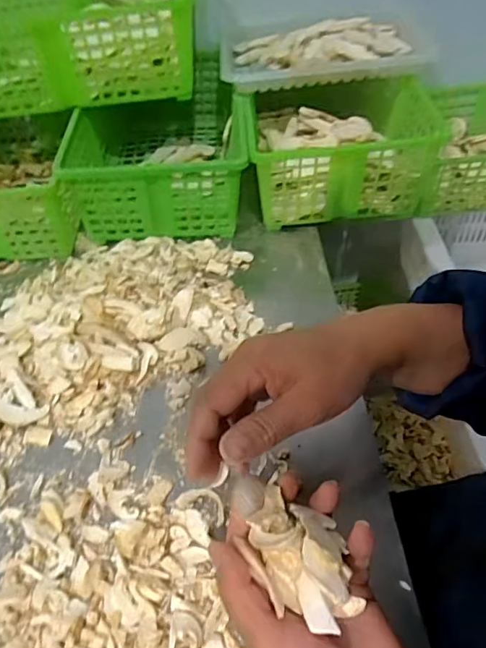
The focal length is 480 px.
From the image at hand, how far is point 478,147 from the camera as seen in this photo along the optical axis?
32.60 inches

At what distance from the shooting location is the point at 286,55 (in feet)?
2.141

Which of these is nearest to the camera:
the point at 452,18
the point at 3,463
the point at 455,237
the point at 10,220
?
the point at 3,463

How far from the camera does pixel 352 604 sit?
264 millimetres

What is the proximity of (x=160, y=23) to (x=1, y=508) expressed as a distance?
1.759 feet

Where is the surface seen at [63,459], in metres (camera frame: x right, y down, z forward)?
(-0.156, 0.118, 0.396)

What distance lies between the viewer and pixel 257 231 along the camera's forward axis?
617 mm

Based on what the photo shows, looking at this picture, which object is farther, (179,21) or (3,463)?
(179,21)

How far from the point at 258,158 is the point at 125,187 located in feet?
0.496

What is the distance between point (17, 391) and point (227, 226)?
0.315 meters

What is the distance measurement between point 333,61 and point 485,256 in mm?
600

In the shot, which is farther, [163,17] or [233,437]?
[163,17]

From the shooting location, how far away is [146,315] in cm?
46.6

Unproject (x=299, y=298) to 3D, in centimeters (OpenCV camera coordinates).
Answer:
(6.3, -2.8, 55.8)

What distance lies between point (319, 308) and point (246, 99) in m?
0.288

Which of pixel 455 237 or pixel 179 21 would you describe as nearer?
pixel 179 21

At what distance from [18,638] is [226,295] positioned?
0.353 meters

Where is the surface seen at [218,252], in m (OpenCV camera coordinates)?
(-0.031, -0.083, 0.575)

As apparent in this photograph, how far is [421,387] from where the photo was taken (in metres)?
0.358

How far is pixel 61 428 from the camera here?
1.385 ft

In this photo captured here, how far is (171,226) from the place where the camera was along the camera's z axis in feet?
1.962

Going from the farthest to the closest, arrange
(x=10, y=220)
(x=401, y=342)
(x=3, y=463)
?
(x=10, y=220) → (x=3, y=463) → (x=401, y=342)

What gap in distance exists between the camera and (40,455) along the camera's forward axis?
406 mm
